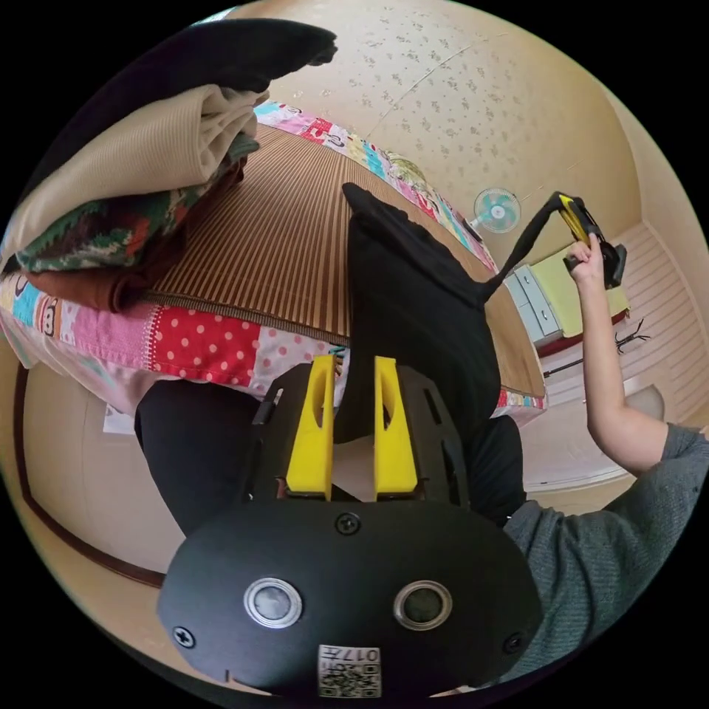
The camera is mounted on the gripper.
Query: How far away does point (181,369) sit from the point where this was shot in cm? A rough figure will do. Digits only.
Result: 19
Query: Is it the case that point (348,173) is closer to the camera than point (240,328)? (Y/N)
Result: N
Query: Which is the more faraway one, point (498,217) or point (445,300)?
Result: point (498,217)
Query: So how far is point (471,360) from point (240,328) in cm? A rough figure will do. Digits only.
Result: 49
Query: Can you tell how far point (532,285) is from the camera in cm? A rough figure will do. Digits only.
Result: 186
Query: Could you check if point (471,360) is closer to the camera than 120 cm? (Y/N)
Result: Y
